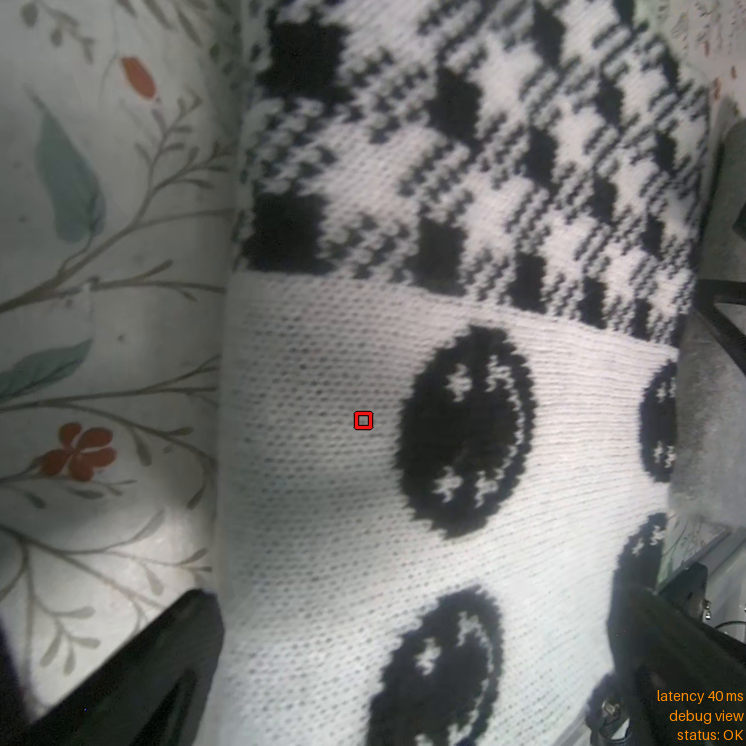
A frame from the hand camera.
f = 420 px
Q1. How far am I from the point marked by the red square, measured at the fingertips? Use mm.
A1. The fingertips are 42 millimetres from the point marked by the red square.

